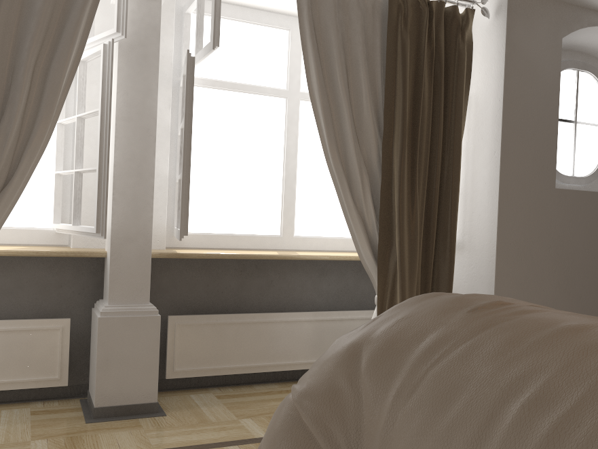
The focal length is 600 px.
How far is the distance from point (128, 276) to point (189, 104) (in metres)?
0.90

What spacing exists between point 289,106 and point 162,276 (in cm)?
133

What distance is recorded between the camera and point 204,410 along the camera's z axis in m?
3.10

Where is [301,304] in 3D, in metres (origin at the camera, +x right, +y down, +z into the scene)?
(0.01, 0.50, 3.78)

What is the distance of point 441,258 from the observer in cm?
324

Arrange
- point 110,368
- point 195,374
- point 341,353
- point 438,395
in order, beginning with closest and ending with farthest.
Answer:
point 438,395 < point 341,353 < point 110,368 < point 195,374

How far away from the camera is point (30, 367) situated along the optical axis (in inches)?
120

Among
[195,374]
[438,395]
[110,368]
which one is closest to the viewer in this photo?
[438,395]

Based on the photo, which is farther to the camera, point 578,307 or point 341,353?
point 578,307

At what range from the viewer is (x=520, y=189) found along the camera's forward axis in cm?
332

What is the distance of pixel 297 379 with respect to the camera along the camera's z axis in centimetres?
377

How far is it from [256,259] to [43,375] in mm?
1322

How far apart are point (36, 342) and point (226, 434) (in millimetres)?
1102

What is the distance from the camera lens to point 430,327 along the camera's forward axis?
2.74 ft

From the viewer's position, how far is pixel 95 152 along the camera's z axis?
3.26 meters

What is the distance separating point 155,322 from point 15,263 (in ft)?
2.64

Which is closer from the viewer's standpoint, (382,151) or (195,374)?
(382,151)

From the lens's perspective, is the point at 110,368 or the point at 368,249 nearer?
the point at 110,368

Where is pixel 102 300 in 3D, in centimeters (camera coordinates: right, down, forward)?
(-101, 39, 310)

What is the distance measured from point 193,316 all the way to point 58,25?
5.43ft

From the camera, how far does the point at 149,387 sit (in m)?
3.00

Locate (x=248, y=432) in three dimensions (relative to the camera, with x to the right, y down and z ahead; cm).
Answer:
(-24, 97, 282)

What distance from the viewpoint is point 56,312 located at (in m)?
3.20
